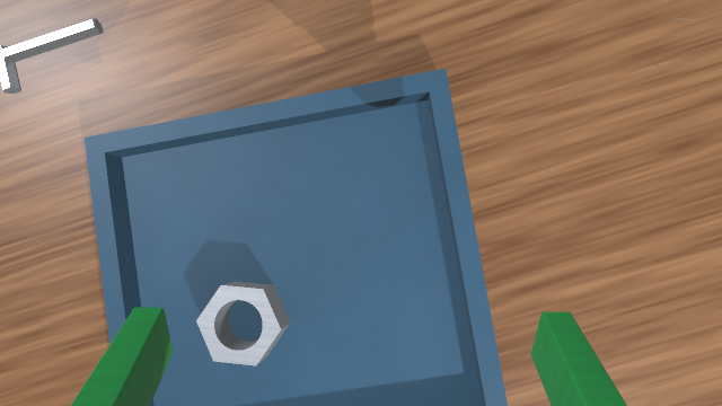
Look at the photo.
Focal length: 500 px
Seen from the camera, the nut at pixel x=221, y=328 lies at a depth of 174 mm.
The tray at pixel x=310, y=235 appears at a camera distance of 181 mm.
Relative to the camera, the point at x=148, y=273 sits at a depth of 186 mm.
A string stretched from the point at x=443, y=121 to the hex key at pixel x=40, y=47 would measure 159 mm.
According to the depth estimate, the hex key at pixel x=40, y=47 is 193 mm from the camera.
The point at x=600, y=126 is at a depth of 177 mm.
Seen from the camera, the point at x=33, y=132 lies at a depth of 197 mm.
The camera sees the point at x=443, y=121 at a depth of 168 mm.
